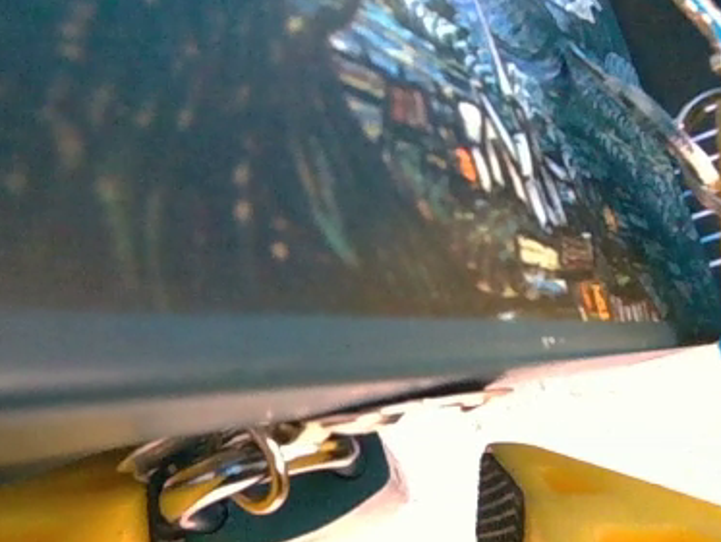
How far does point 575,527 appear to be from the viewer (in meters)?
0.072

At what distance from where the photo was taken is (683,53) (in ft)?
1.924

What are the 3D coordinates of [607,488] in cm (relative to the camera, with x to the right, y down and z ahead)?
(2.5, 2.2, 7.9)

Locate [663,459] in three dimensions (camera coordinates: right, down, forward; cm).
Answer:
(12.3, 7.6, 31.9)

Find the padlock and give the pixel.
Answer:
[259, 469]

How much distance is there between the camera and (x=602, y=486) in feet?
0.262

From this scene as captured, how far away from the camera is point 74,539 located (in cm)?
6.9

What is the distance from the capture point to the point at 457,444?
19.1 cm

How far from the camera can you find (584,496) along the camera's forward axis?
7.8 cm

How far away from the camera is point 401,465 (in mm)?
168

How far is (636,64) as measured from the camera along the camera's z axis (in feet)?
1.992
